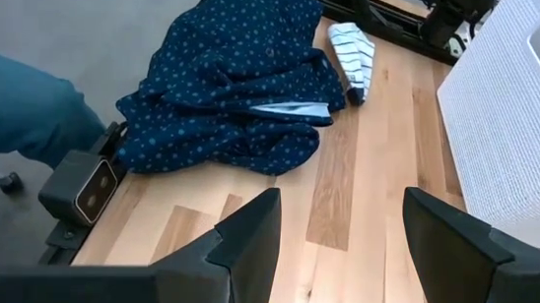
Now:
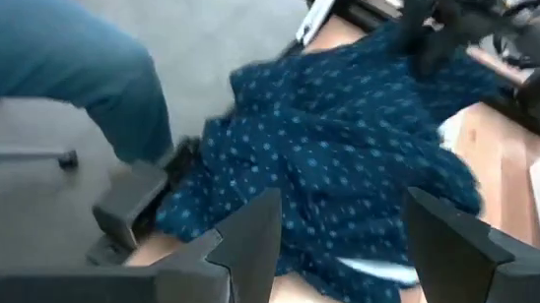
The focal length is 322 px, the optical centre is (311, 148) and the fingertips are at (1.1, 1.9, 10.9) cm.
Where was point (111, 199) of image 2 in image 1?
[54, 184]
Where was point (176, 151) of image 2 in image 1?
[108, 133]
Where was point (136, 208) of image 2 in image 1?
[80, 189]
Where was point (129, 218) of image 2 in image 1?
[75, 197]
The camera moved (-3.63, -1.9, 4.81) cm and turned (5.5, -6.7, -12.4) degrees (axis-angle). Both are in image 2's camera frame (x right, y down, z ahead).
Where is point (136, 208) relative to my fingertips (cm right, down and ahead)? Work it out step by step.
Same point in image 1: (80, 189)
Lens distortion: small
With the camera's turn undone = (80, 189) rotated by (-5.5, 6.7, 12.4) degrees = (125, 173)
Disparity in y = 173 - 208 = -35 px
Pixels from centre = 173 - 148 = 25 px
Depth = (focal length · move down - pixels from centre · move ahead) / disparity = (322 · (-1.9) - 25 · 4.81) / (-35) = (-611.8 - 120.25) / (-35) = -732.05 / (-35) = 20.9 cm
Right of the camera = (x - centre x) · depth / focal length = (136 - 311) · 20.9 / 322 = -11.4 cm
Down from the camera = (y - centre y) · depth / focal length = (208 - 148) · 20.9 / 322 = 3.9 cm
From the fingertips = (right, down, depth) - fingertips = (-11.4, 3.9, 20.9) - (1.1, 1.9, 10.9) = (-12.5, 2.0, 10.0) cm
Would closing now pinch that exact spot? no
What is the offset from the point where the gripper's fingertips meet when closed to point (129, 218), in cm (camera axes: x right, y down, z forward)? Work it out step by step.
Same point in image 1: (75, 197)
Lens distortion: small
With the camera's turn undone = (75, 197) rotated by (-5.5, 6.7, 12.4) degrees = (118, 179)
Disparity in y = 179 - 218 = -39 px
Pixels from centre = 179 - 148 = 31 px
Depth = (focal length · move down - pixels from centre · move ahead) / disparity = (322 · (-1.9) - 31 · 4.81) / (-39) = (-611.8 - 149.11) / (-39) = -760.91 / (-39) = 19.5 cm
Right of the camera = (x - centre x) · depth / focal length = (129 - 311) · 19.5 / 322 = -11.0 cm
Down from the camera = (y - centre y) · depth / focal length = (218 - 148) · 19.5 / 322 = 4.2 cm
From the fingertips = (right, down, depth) - fingertips = (-11.0, 4.2, 19.5) - (1.1, 1.9, 10.9) = (-12.1, 2.3, 8.6) cm
Would closing now pinch that exact spot? no
